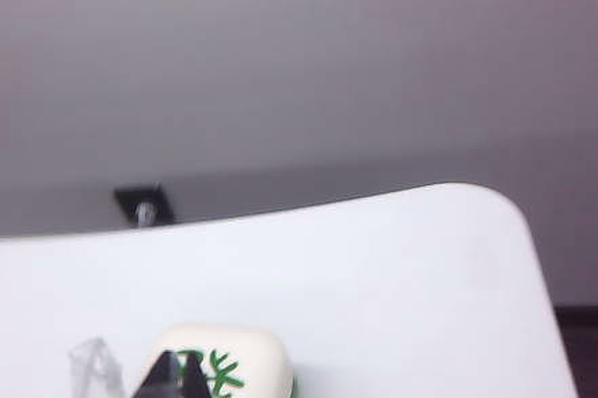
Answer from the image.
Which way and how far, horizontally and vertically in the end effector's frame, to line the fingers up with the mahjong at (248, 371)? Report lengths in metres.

0.01 m right, 0.21 m down

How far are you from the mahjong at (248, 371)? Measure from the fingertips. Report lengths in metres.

about 0.26 m

